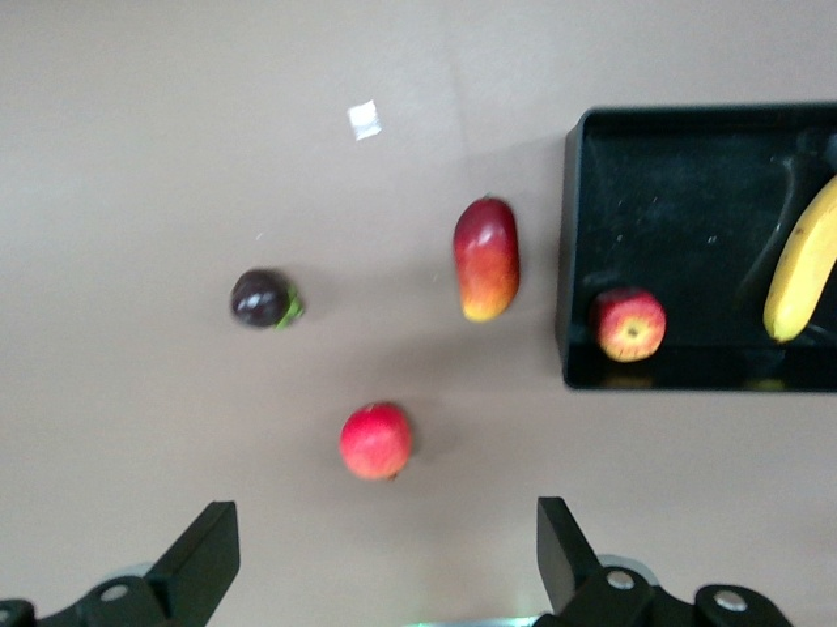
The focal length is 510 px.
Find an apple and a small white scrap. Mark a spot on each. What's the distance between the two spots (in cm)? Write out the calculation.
Apple: at (632, 324), depth: about 47.0 cm
Small white scrap: at (366, 120), depth: about 49.1 cm
Gap across the image: about 31.8 cm
Depth gap = 49.1 - 47.0 = 2.1 cm
Total distance = sqrt(gap across the image^2 + depth gap^2) = sqrt(31.8^2 + 2.1^2) = 31.9 cm
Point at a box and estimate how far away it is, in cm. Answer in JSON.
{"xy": [655, 170], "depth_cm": 48.9}
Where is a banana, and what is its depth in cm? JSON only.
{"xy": [801, 260], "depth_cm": 45.8}
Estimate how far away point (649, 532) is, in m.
0.61
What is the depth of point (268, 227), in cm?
53.0
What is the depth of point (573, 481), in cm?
59.6
